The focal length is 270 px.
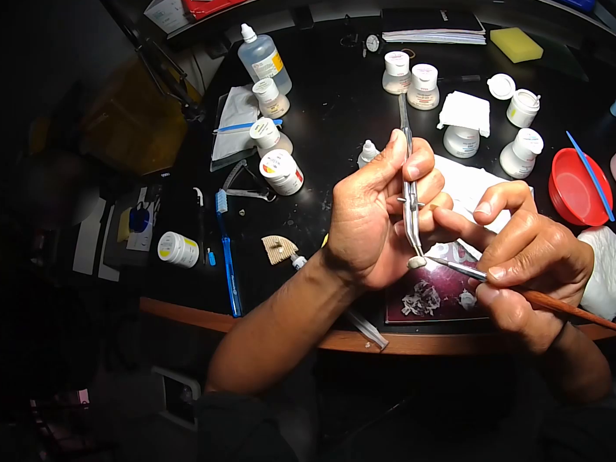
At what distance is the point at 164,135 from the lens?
0.620 metres

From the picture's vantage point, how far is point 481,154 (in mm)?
300

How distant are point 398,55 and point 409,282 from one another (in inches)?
12.94

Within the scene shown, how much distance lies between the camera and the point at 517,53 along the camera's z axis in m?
0.306

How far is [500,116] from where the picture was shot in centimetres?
31.4

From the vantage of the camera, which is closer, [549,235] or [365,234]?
[549,235]

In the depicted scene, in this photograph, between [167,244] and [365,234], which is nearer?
[365,234]

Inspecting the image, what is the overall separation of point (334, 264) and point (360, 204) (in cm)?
5.0

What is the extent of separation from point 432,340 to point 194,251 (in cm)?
33.8

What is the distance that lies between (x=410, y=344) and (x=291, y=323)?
0.439 feet

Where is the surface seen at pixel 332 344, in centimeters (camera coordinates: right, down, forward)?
(2.5, 13.0, 28.6)

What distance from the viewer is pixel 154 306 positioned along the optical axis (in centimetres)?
39.8

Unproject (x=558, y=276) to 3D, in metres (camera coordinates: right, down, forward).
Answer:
(0.151, 0.026, 0.108)

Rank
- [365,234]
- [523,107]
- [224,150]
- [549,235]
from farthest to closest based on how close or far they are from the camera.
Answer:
[224,150] → [523,107] → [365,234] → [549,235]

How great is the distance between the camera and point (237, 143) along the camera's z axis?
41.8 cm

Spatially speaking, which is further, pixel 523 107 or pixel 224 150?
pixel 224 150

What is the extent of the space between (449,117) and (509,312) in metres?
0.245

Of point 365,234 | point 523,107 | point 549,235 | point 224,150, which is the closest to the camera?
point 549,235

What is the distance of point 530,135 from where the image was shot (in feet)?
0.746

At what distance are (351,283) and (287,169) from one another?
0.585ft

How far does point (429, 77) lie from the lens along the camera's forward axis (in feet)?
0.984

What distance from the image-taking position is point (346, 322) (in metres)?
0.286

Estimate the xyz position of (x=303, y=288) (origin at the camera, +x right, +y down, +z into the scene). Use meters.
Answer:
(-0.005, 0.047, 0.220)
